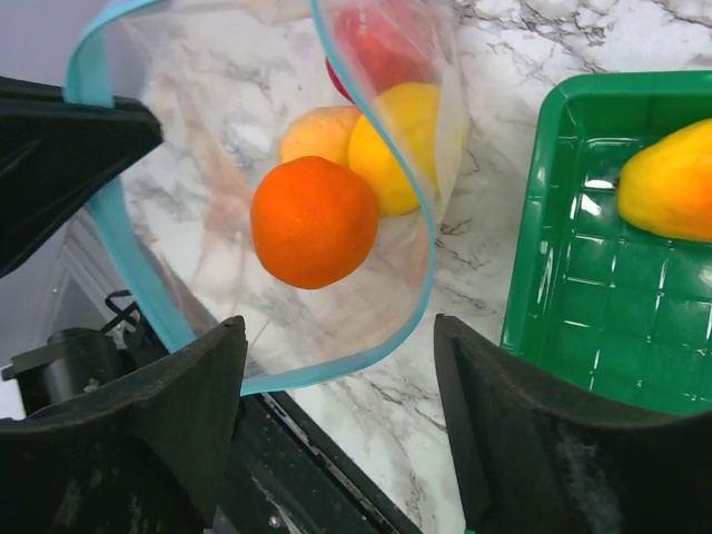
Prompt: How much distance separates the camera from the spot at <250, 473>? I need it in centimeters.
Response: Measured from the camera, the spot at <250, 473> is 42.1 centimeters away.

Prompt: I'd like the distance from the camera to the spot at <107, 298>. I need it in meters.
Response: The distance from the camera to the spot at <107, 298> is 0.475 meters.

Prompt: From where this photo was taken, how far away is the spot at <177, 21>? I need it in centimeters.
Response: The estimated depth of the spot at <177, 21> from the camera is 47.6 centimeters.

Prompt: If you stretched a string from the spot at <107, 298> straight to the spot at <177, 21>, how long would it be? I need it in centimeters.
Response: In the real scene, the spot at <107, 298> and the spot at <177, 21> are separated by 31.5 centimeters, point to point.

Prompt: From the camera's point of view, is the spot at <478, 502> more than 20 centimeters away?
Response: Nope.

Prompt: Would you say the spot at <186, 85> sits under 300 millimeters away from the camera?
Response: Nope.

